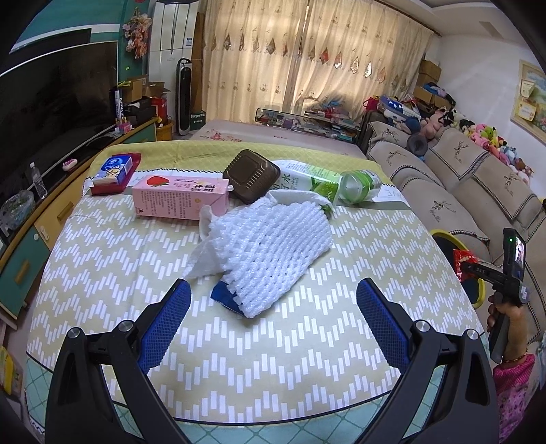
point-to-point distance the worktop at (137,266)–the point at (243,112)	2.77 m.
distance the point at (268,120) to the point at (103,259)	2.48 m.
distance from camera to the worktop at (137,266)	0.19 m.
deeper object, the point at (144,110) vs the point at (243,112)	The point at (243,112).
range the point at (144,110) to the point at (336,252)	2.08 m.
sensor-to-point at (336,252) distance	0.25 m.
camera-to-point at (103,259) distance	0.18 m.
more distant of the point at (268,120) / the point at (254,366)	The point at (268,120).
